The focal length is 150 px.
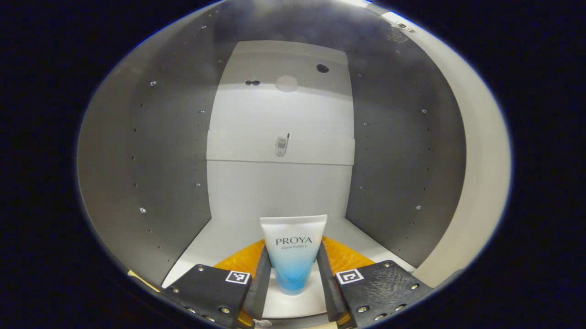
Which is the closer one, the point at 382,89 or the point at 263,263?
the point at 263,263

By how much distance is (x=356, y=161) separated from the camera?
0.361m

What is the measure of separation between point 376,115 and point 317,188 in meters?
0.252

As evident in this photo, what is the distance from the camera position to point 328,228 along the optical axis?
0.334m

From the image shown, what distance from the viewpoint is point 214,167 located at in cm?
32.5

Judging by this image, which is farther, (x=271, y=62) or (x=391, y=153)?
(x=271, y=62)

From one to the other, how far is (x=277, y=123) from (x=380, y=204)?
0.317m

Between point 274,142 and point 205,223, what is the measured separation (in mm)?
289

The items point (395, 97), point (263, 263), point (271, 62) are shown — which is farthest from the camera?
point (271, 62)

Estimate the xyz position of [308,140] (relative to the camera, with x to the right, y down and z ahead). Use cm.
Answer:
(4.4, -7.6, 35.8)

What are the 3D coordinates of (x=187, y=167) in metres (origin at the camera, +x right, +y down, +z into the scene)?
(-0.198, 0.001, 0.230)

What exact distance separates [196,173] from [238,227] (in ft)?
0.577

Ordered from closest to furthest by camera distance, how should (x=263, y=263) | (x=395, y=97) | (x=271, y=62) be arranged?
(x=263, y=263)
(x=395, y=97)
(x=271, y=62)

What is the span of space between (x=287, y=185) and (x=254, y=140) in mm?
148

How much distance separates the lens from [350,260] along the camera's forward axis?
8.4 cm

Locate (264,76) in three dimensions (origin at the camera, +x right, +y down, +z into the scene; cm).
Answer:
(-7.3, -27.9, 32.4)

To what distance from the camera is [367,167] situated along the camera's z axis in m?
0.312

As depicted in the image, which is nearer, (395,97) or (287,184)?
(395,97)

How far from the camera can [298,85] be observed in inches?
13.41

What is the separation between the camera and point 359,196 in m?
0.340

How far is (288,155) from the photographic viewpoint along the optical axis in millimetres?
353

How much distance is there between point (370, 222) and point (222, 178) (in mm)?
372

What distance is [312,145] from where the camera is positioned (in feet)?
1.183
